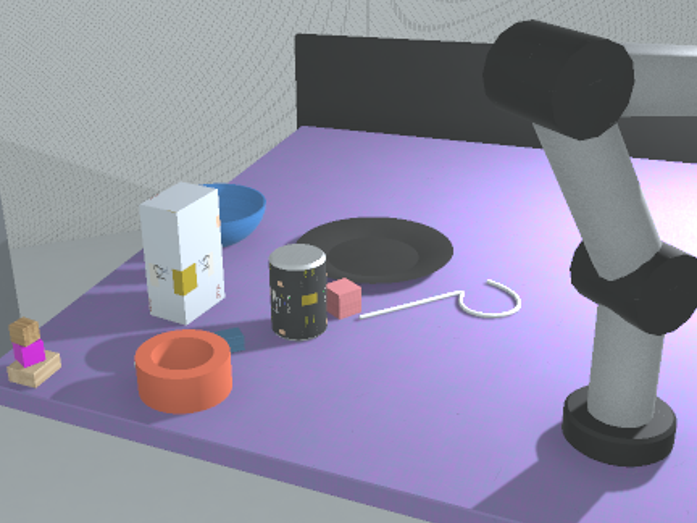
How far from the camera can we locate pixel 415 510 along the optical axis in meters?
1.047

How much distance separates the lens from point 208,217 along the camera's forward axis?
1.345 m

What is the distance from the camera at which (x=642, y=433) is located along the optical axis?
1.082 m

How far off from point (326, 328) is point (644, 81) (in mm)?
567

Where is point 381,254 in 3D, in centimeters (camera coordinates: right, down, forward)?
(4.9, -1.1, 154.2)

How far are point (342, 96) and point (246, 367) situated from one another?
3.090ft

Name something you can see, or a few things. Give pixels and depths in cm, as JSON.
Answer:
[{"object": "plate", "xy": [379, 249], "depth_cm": 155.8}, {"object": "cube", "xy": [344, 299], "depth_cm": 135.8}, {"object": "block", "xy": [34, 372], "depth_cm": 120.2}]

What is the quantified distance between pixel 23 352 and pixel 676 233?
1001 millimetres

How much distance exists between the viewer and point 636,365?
1.058m

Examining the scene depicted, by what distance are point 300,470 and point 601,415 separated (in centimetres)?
32.0

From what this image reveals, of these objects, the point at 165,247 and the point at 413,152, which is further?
the point at 413,152

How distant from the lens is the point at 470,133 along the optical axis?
6.567 feet

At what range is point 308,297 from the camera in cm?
128.6

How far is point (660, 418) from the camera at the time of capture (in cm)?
110.6

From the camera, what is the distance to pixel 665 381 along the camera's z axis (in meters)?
1.235

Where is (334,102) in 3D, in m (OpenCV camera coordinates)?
(-0.029, -0.329, 2.075)

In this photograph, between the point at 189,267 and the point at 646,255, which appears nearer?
the point at 646,255

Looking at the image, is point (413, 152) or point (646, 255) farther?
point (413, 152)
